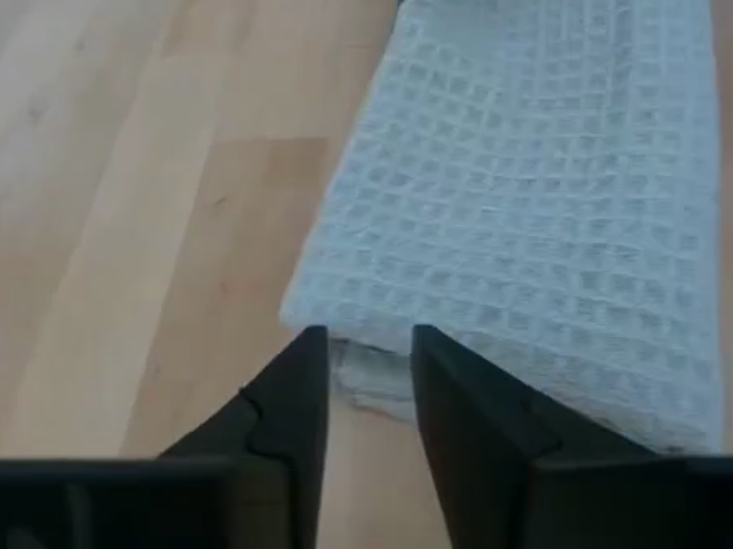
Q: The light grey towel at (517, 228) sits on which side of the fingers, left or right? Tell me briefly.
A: Right!
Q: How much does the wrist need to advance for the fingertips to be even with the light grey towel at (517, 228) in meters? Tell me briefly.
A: About 0.043 meters along the axis.
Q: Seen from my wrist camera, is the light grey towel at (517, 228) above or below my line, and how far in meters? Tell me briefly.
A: 0.014 meters up in the tool frame.
